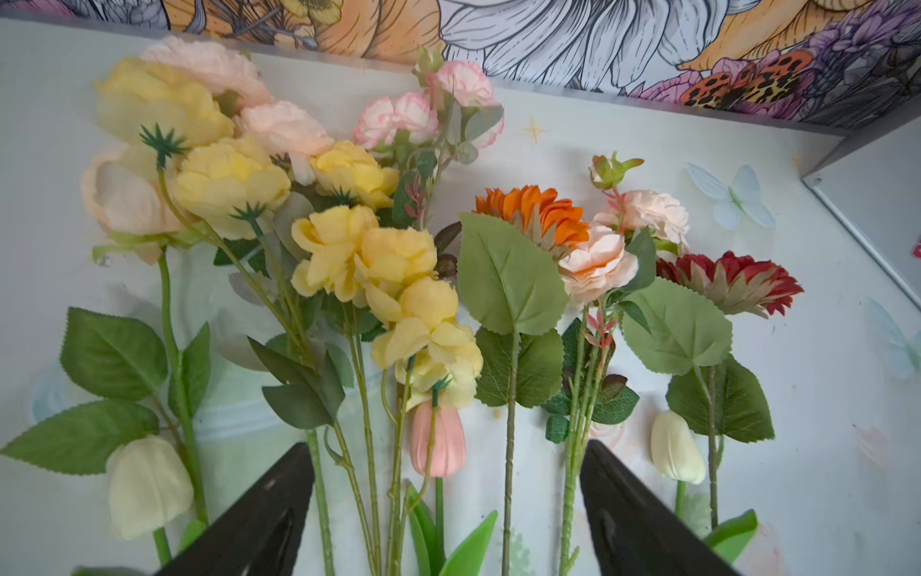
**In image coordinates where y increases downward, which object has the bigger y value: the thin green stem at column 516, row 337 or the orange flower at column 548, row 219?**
the thin green stem

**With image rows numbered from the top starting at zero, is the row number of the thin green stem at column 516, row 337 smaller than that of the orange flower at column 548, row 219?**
no

